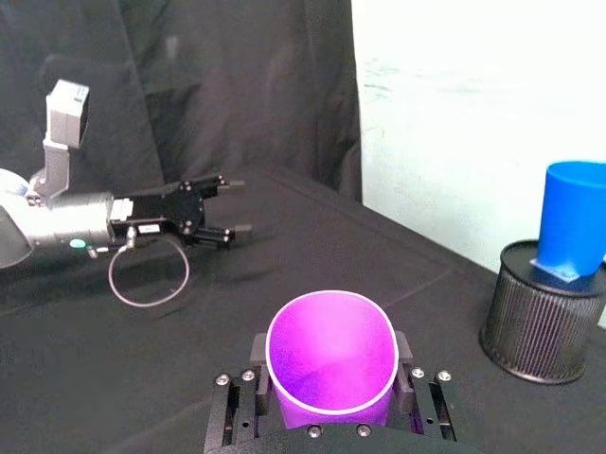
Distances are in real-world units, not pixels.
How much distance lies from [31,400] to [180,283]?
7.61 inches

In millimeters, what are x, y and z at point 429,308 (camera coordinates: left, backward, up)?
(-143, -417, -91)

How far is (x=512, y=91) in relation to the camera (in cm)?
64.4

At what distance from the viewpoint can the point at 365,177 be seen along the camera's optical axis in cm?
109.6

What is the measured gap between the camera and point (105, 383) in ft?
1.156

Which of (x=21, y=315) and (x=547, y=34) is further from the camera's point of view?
(x=547, y=34)

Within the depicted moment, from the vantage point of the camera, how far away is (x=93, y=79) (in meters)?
0.689

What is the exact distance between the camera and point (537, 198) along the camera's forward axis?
0.660 meters

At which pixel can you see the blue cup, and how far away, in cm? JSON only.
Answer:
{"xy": [576, 219], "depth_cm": 27.8}

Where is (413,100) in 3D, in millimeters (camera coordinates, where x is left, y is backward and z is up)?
(-255, -853, 292)

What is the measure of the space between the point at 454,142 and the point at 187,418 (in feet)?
2.349

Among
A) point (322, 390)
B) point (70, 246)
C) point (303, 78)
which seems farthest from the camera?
point (303, 78)

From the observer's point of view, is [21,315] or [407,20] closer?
[21,315]

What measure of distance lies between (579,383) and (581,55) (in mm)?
478

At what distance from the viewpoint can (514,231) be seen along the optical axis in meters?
0.718

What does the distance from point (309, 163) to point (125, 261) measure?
22.14 inches

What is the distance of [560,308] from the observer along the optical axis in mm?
286

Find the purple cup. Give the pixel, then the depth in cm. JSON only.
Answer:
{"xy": [330, 357], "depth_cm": 16.9}

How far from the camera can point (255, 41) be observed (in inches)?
31.39
